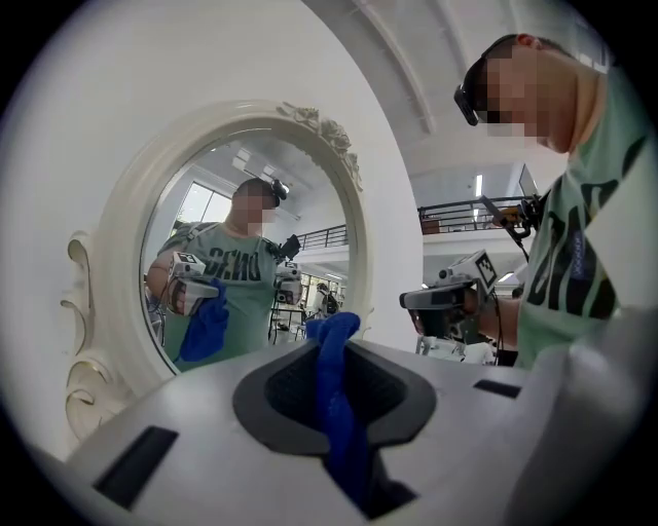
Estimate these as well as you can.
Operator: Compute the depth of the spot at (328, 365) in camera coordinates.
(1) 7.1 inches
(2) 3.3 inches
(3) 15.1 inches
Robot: 2
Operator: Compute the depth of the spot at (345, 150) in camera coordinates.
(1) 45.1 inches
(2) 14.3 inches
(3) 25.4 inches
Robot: 2
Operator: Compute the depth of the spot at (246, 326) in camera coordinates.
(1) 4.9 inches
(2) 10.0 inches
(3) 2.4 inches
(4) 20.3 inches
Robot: 4
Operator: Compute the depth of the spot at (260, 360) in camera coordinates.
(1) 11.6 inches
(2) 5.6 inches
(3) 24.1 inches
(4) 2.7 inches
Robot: 4
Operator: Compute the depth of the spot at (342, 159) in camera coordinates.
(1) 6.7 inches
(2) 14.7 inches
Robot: 2
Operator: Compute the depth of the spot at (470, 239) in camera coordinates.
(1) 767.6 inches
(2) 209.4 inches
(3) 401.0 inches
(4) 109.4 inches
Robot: 4
